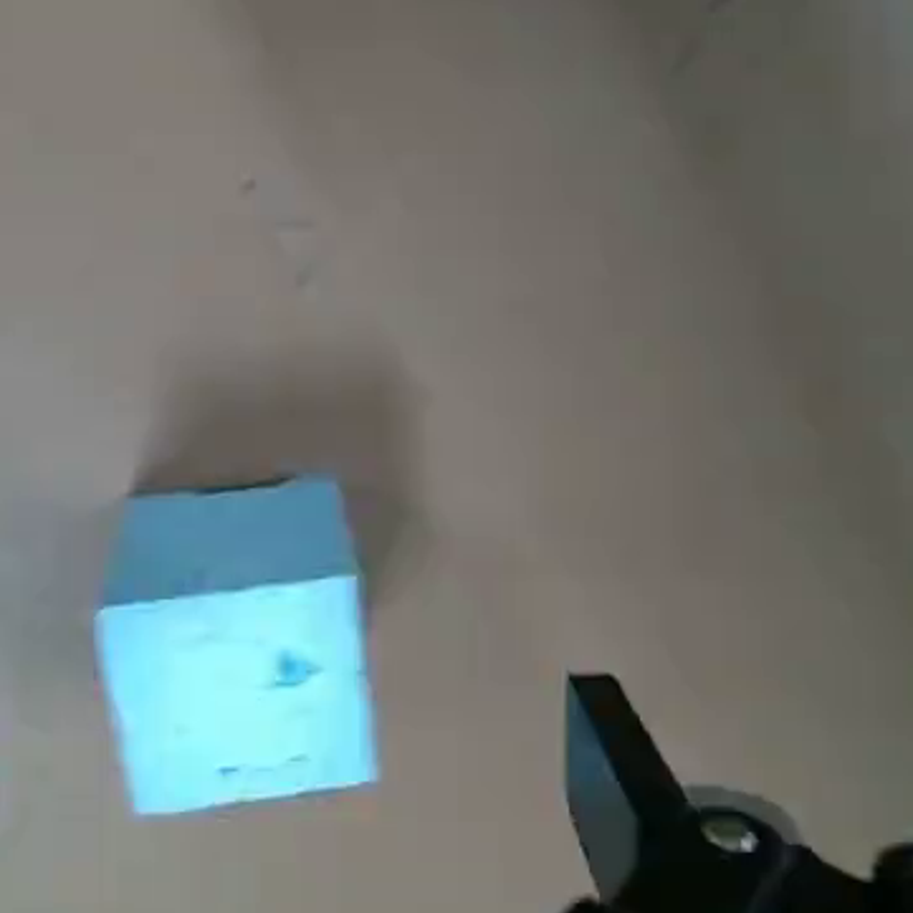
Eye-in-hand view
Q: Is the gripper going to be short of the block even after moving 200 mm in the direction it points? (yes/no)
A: no
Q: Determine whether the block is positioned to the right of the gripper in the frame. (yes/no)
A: no
